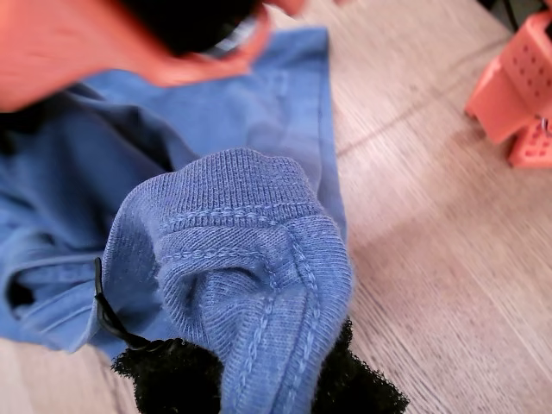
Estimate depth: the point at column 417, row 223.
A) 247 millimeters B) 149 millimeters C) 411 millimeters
A) 247 millimeters
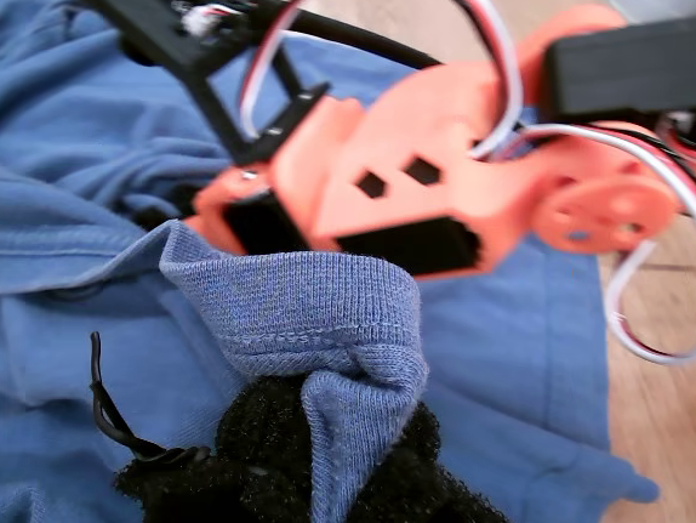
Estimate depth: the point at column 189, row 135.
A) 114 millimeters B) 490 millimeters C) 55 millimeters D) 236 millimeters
D) 236 millimeters
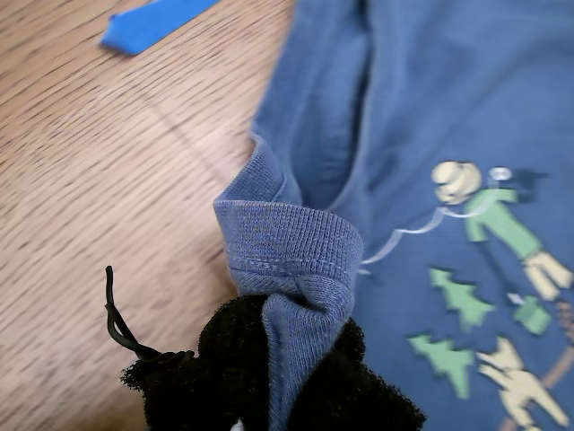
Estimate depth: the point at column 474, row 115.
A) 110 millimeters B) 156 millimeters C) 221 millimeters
B) 156 millimeters
